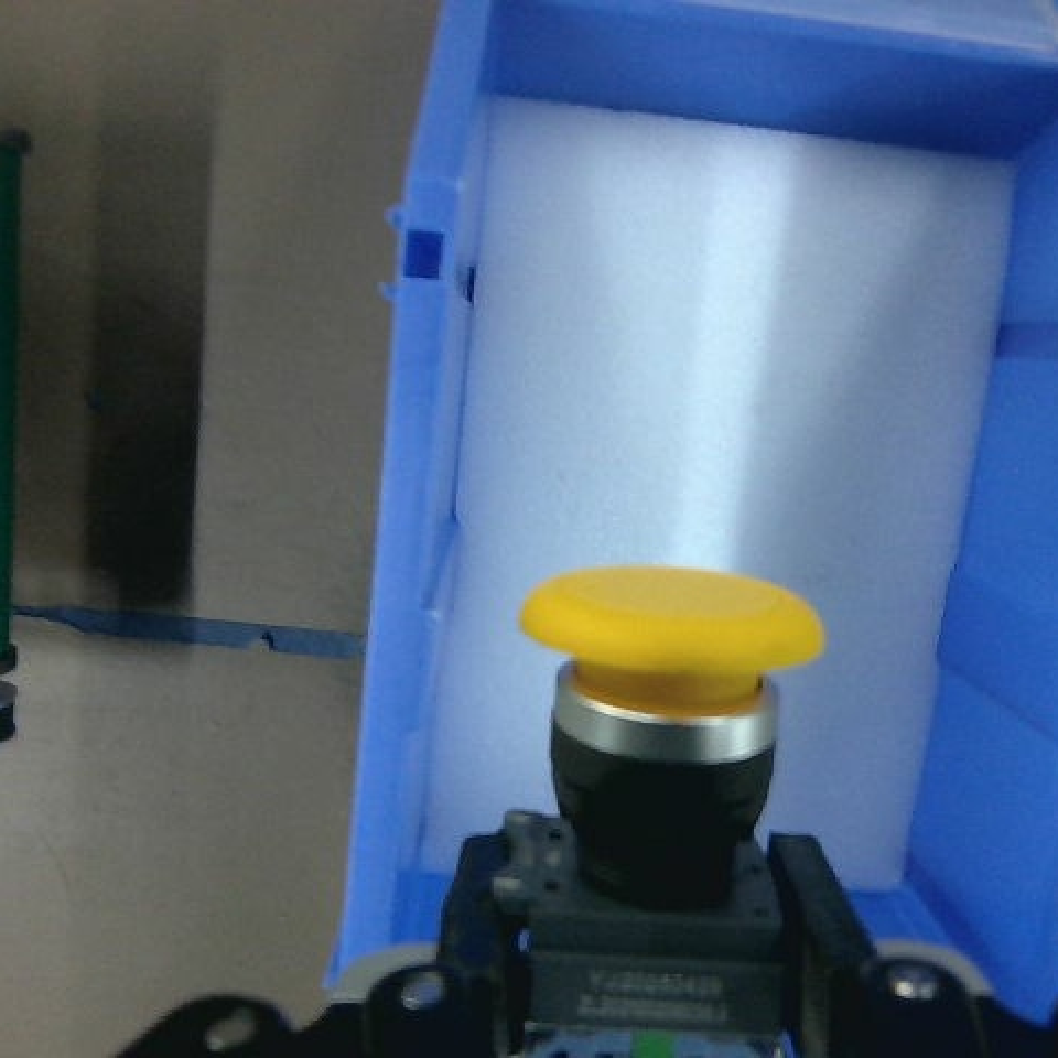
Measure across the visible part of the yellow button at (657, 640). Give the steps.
Actual span ~ 4.0 cm
Opposite edges: (538, 640), (823, 640)
Span in pixels = 823 - 538 = 285 px
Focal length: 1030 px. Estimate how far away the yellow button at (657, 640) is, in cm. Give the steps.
Depth = focal length * actual span / span in pixels = 1030 * 4.0 / 285 = 14.5 cm
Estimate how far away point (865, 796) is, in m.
0.368
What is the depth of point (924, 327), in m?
0.340
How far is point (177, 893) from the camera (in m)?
0.395
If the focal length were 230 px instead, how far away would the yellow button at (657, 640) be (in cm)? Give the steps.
Depth = focal length * actual span / span in pixels = 230 * 4.0 / 285 = 3.2 cm
